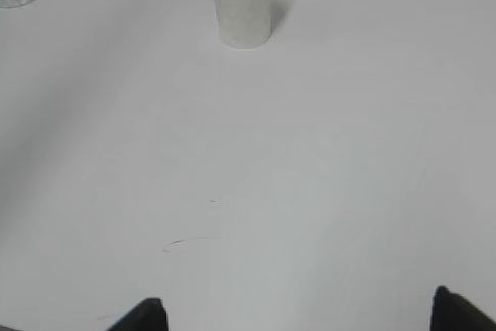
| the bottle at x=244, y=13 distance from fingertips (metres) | 0.436 |
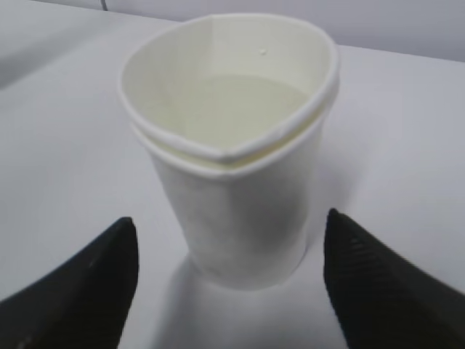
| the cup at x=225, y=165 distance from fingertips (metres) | 0.045 |
